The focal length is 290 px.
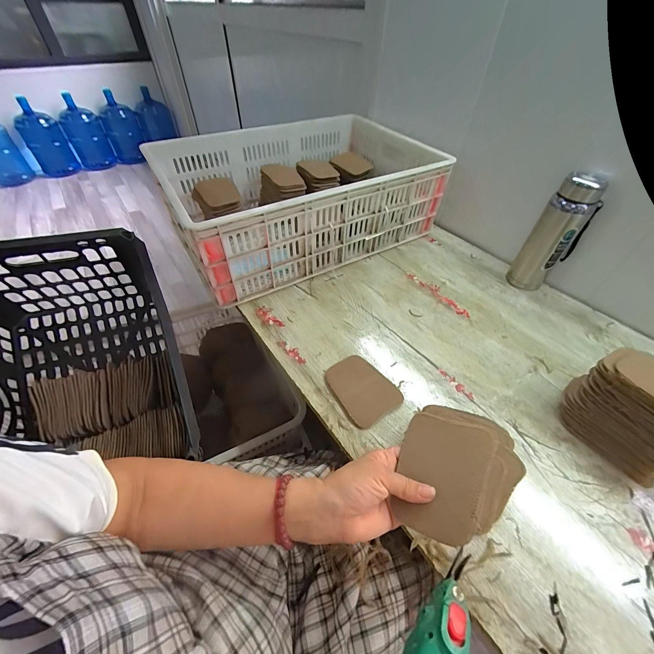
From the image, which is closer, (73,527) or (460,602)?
(73,527)

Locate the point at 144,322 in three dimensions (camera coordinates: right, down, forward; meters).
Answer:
(-0.466, -0.011, 0.749)

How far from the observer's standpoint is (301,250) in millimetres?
605

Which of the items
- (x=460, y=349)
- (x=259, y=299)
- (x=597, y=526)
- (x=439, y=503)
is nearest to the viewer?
(x=439, y=503)

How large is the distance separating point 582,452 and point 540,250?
1.290ft

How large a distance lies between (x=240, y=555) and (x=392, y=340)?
39.0cm

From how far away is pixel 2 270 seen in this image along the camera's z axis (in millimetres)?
538

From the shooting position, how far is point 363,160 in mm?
880

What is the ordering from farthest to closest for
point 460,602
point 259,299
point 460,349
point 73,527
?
point 259,299
point 460,349
point 460,602
point 73,527

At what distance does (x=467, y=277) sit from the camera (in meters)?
0.683

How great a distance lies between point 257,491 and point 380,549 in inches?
7.28

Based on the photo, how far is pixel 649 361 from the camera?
0.398m

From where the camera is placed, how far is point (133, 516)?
0.891 ft

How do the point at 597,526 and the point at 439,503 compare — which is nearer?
the point at 439,503

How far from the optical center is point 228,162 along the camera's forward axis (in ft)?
2.631

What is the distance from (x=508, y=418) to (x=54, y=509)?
0.529 m

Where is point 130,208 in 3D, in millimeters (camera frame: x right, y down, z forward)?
(-1549, -935, 2311)

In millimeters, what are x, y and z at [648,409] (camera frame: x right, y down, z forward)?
(402, 103, 366)

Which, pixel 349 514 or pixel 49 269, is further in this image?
pixel 49 269

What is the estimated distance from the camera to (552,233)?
57.4cm

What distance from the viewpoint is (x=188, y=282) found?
159.0 cm

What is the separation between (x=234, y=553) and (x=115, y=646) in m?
0.230

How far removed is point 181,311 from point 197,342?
0.447 feet
